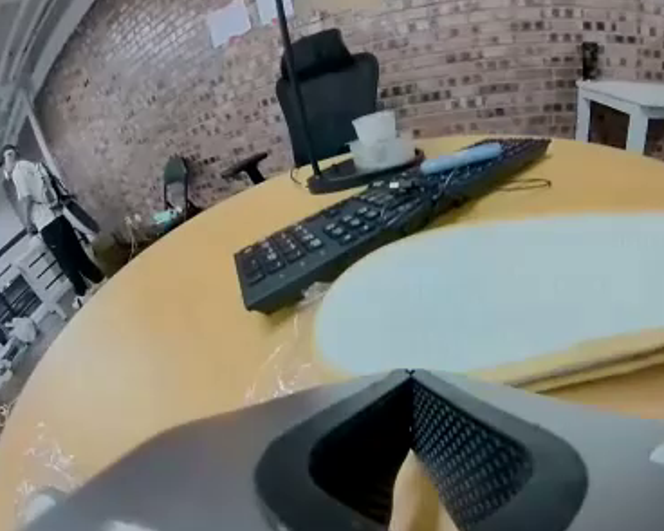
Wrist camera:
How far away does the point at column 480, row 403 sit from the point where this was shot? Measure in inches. 3 in from the camera.
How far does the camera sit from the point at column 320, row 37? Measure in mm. Around 971 mm.
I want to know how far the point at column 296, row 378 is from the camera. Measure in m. Around 0.18 m.
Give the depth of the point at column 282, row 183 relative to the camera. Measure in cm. 58 cm, roughly.
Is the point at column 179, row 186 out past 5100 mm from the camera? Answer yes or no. no
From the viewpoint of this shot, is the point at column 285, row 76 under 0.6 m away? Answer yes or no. no
